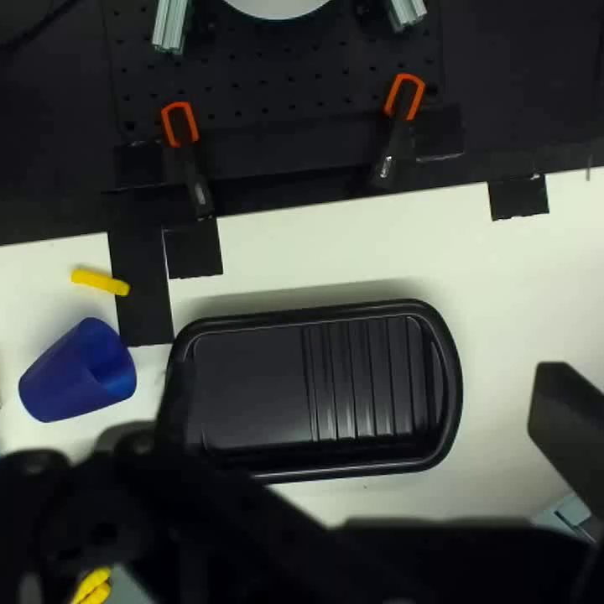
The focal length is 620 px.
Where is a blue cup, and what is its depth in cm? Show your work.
Position in the image: (79, 378)
Opposite edges: (22, 400), (127, 348)
Apparent span = sqrt((127 - 22)^2 + (400 - 348)^2) = 117 px
Actual span: about 10.1 cm
Depth = focal length * actual span / apparent span = 620 * 10.1 / 117 = 53.5 cm
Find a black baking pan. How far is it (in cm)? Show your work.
Position in the image: (314, 395)
Opposite edges: (301, 310), (316, 478)
Apparent span = sqrt((316 - 301)^2 + (478 - 310)^2) = 169 px
Actual span: about 15.0 cm
Depth = focal length * actual span / apparent span = 620 * 15.0 / 169 = 55.0 cm
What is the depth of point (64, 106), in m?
0.592
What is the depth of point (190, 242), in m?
0.556
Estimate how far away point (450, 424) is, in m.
0.540
